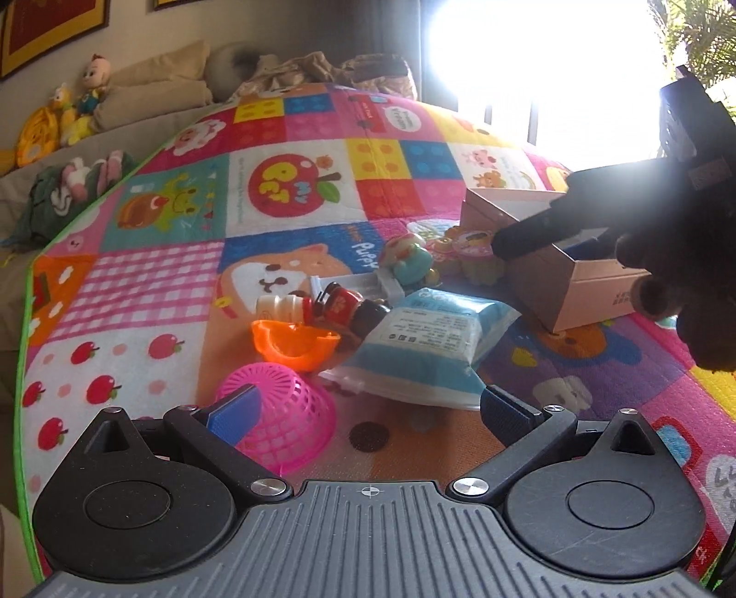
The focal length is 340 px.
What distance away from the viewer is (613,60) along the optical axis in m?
1.395

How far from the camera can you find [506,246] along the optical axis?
19.4 centimetres

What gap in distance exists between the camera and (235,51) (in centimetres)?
96.2

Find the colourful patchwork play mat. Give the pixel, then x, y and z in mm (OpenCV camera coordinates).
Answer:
(294,183), at (-112, -181, 491)

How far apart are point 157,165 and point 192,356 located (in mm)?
458

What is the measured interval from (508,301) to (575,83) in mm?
2606

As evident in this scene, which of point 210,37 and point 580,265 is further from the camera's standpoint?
point 210,37

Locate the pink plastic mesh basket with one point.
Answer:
[280,414]

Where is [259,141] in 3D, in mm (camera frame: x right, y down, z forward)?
(-188, -277, 522)

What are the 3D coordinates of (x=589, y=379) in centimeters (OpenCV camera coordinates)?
(16.6, 5.7, 21.7)

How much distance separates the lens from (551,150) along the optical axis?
7.593 feet

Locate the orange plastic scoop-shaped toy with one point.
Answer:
(294, 345)

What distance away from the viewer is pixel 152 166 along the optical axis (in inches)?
19.46

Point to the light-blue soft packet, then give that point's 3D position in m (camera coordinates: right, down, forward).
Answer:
(428,349), at (0.032, 0.025, 0.184)

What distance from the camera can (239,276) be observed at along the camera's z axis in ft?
1.115

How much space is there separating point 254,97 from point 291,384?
706 millimetres

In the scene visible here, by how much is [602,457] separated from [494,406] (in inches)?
2.24

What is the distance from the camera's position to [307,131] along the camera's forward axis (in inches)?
21.50

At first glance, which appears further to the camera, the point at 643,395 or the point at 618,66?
the point at 618,66

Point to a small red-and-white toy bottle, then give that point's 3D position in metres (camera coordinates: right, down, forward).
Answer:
(294, 306), at (-0.054, 0.002, 0.247)

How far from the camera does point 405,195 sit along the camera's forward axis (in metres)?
0.523

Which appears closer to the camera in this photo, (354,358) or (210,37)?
(354,358)
